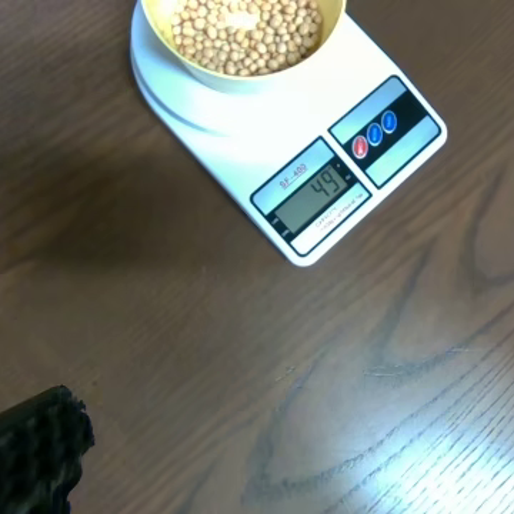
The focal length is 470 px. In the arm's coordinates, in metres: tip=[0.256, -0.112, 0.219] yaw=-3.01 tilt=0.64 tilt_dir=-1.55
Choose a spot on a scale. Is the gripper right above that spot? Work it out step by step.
Scale: pixel (310, 147)
Spot straight below the gripper: (283, 366)
Gap right in the image: about 0.015 m
Gap up in the image: about 0.148 m
Image right, in the arm's axes = (cos(yaw), sin(yaw)) = (cos(-3.01), sin(-3.01)) = (-0.991, -0.131)
Image up, in the arm's axes = (-sin(yaw), cos(yaw)) = (0.131, -0.991)
Move = gap right * image right + gap up * image up = 0.015 * (-0.991, -0.131) + 0.148 * (0.131, -0.991) = (0.005, -0.149) m
New position = tip + move = (0.256, -0.112) + (0.005, -0.149) = (0.261, -0.261) m
Length of the move = sqrt(0.005^2 + (-0.149)^2) = 0.149 m
Lined up (within 0.02 m)? 0.149 >= 0.02, so no
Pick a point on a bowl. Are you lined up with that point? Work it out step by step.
Bowl: pixel (224, 83)
Spot straight below the gripper: (283, 366)
Gap right in the image: about -0.040 m
Gap up in the image: about 0.165 m
Image right, in the arm's axes = (cos(yaw), sin(yaw)) = (cos(-3.01), sin(-3.01)) = (-0.991, -0.131)
Image up, in the arm's axes = (-sin(yaw), cos(yaw)) = (0.131, -0.991)
Move = gap right * image right + gap up * image up = -0.040 * (-0.991, -0.131) + 0.165 * (0.131, -0.991) = (0.061, -0.158) m
New position = tip + move = (0.256, -0.112) + (0.061, -0.158) = (0.317, -0.270) m
Length of the move = sqrt(0.061^2 + (-0.158)^2) = 0.169 m
Lined up (within 0.02 m)? 0.169 >= 0.02, so no
